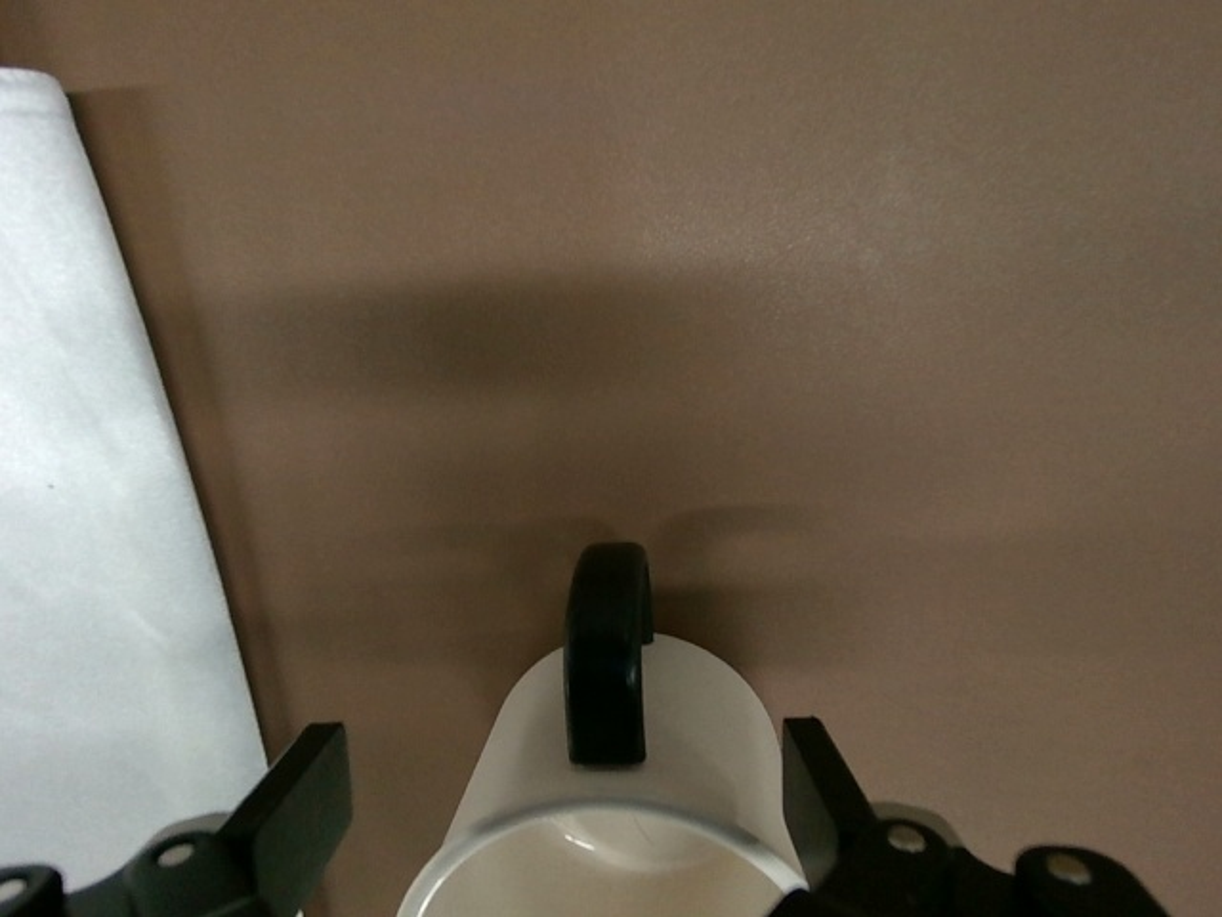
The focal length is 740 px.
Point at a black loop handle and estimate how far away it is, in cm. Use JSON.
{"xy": [611, 654], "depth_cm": 14.9}
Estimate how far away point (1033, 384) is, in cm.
19.8
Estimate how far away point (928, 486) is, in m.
0.206
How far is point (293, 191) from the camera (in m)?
0.201
